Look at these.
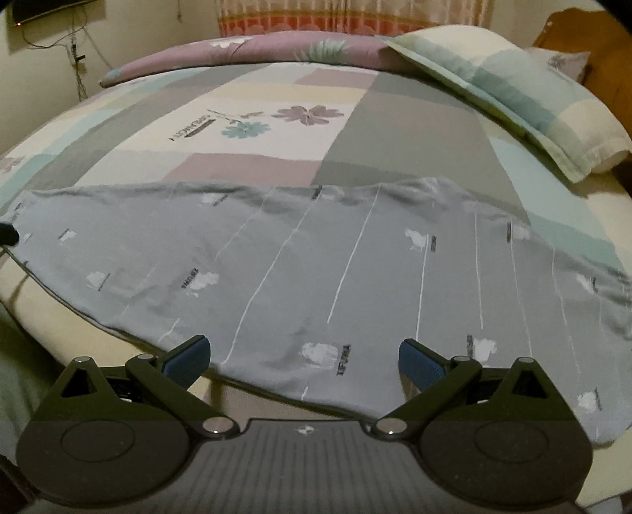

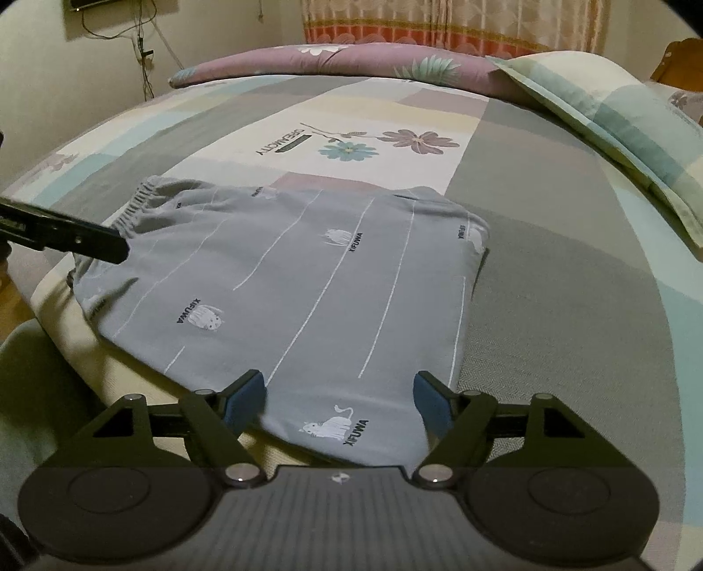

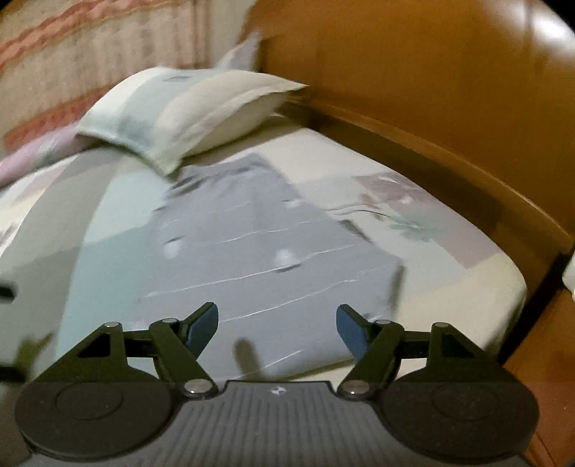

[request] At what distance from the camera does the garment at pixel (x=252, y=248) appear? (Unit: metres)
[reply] 0.250 metres.
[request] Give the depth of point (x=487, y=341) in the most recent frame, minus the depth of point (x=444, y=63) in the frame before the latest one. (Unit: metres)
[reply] -0.507 metres.
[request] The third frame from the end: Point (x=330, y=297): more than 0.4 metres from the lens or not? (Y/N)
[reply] N.
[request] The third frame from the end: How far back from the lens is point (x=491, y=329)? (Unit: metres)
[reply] 0.168 metres.
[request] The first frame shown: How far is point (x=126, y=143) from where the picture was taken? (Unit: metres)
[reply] 0.388 metres.
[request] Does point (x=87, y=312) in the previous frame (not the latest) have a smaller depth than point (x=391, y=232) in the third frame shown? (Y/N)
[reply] Y.
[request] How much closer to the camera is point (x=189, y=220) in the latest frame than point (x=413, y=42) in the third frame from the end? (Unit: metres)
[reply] 0.299 metres.
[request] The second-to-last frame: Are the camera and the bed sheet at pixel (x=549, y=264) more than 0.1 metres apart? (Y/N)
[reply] Y.
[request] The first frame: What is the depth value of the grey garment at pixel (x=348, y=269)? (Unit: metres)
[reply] 0.204 metres.
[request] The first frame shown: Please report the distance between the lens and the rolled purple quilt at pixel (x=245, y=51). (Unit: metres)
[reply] 0.790 metres.
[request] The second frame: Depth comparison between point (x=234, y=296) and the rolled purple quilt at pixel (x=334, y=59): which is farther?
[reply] The rolled purple quilt at pixel (x=334, y=59).
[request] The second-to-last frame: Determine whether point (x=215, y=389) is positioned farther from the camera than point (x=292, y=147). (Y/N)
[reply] N.
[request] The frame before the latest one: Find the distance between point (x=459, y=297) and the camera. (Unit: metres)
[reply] 0.200 metres.
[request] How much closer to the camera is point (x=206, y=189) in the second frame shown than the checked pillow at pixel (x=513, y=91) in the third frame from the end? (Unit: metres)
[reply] 0.113 metres.
